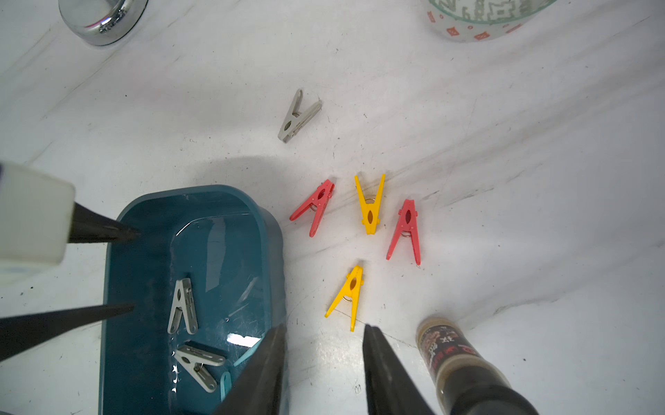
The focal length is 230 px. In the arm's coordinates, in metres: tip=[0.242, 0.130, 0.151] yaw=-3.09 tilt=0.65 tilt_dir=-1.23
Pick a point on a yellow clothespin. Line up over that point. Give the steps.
Yellow clothespin: pixel (349, 290)
Where the gripper would land: (355, 288)
Offset right in the image ≈ -0.005 m
Offset up in the image ≈ -0.002 m
Image right, in the arm's axes = (cos(yaw), sin(yaw)) = (cos(-3.09), sin(-3.09)) = (-0.999, -0.052)
Image up, in the arm's axes = (-sin(yaw), cos(yaw)) = (0.052, -0.999)
Move = offset right * image right + offset up * image up = -0.005 * (-0.999, -0.052) + (-0.002) * (0.052, -0.999) = (0.005, 0.002) m
Target = tip + move = (0.242, 0.130) + (0.005, 0.002) = (0.247, 0.132) m
Length of the move = sqrt(0.005^2 + 0.002^2) = 0.005 m
Already lined up (within 0.02 m)? 0.005 < 0.02, so yes
